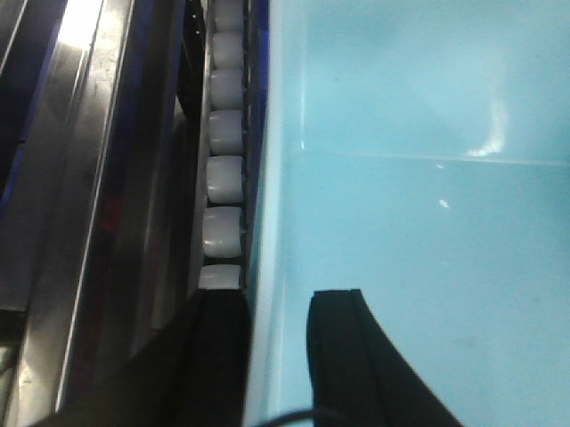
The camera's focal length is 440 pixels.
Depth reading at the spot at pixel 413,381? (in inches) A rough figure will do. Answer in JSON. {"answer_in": 3}
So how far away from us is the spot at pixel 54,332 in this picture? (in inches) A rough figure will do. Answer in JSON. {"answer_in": 8}
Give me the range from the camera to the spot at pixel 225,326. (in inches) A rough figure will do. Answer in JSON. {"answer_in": 4}
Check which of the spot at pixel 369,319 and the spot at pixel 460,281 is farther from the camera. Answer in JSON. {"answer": "spot at pixel 460,281"}
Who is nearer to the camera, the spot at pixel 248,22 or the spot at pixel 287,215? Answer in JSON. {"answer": "spot at pixel 287,215"}
